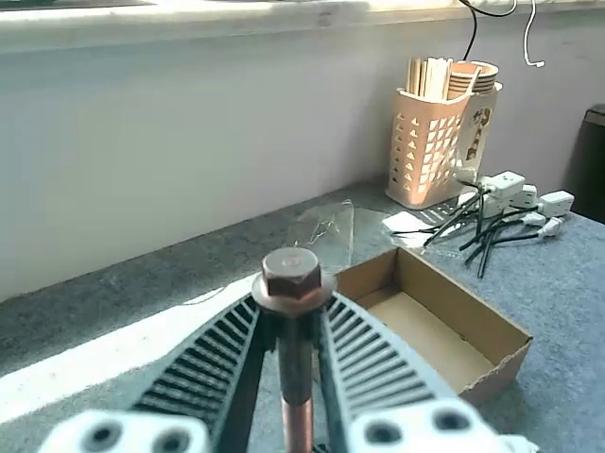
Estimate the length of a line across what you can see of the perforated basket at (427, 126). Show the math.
Actual size ≈ 9.1 cm
Edges: (391, 143), (457, 150)
Apparent size = √((457 − 391)² + (150 − 143)²) = 66 px
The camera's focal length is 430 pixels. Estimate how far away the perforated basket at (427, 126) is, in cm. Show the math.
Distance = focal length × actual size / apparent size = 430 × 9.1 / 66 = 59.3 cm
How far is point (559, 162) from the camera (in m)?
1.039
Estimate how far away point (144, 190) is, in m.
0.488
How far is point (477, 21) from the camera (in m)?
0.662
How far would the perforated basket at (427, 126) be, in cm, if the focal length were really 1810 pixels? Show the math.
Distance = focal length × actual size / apparent size = 1810 × 9.1 / 66 = 249.6 cm
